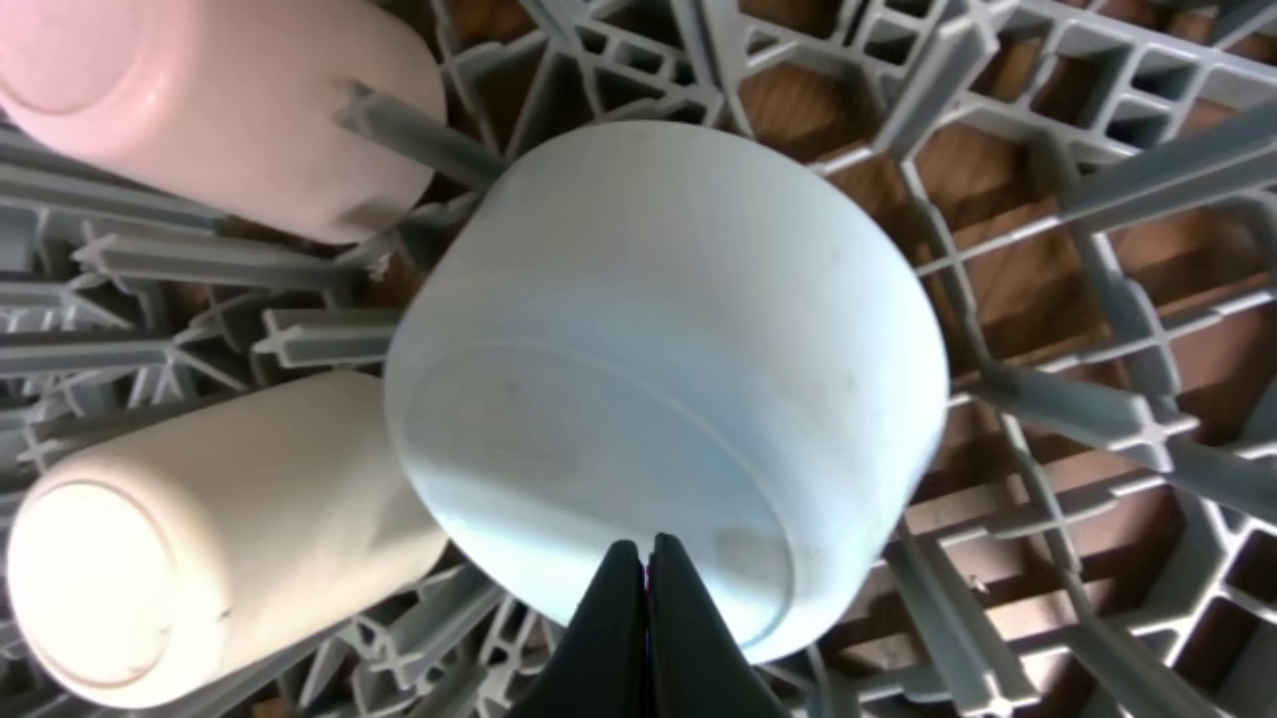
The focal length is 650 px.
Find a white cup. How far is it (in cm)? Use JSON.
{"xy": [667, 371], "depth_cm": 10.1}
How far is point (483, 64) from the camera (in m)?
0.20
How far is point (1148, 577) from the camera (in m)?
0.19
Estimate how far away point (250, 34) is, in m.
0.14
